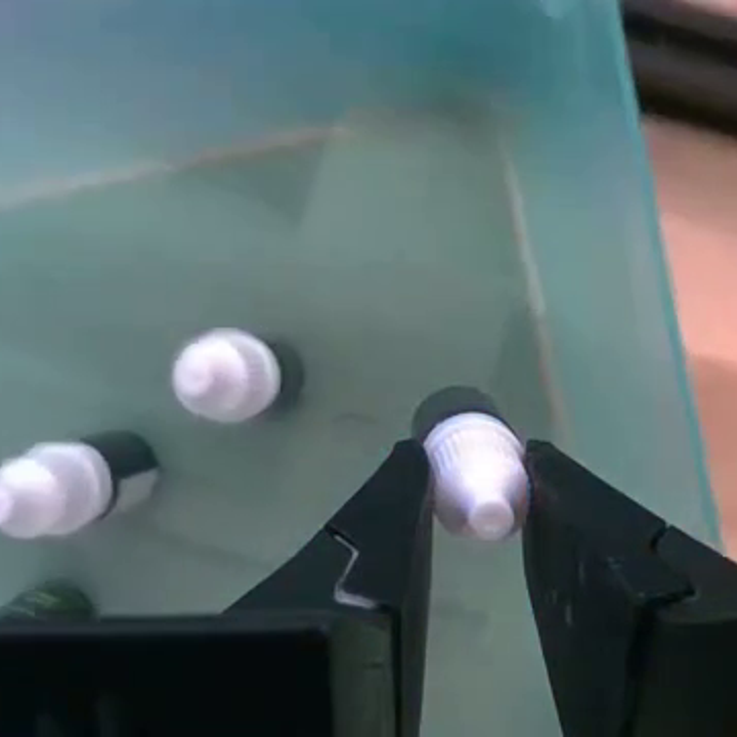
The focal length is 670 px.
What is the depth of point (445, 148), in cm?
16.3
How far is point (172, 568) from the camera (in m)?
0.164
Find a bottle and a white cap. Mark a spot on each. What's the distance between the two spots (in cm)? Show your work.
Bottle: pixel (80, 480), depth ≈ 12.9 cm
White cap: pixel (226, 367), depth ≈ 12.3 cm
Difference across the image ≈ 3.7 cm
Depth difference = 12.9 - 12.3 = 0.6 cm
Distance = √(difference across the image² + depth difference²) = √(3.7² + 0.6²) = 3.7 cm
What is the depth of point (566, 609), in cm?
8.4
